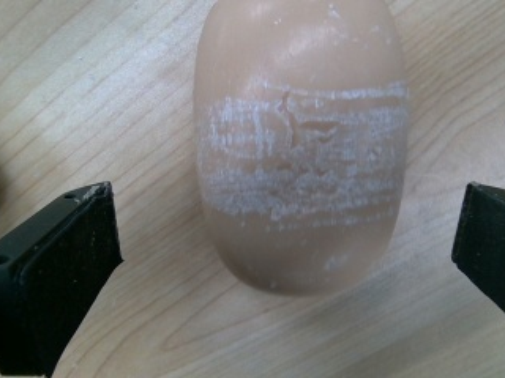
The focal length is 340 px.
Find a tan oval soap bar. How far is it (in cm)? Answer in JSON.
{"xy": [302, 90], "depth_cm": 7.9}
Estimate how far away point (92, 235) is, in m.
0.078
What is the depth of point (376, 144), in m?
0.084
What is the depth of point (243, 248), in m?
0.093
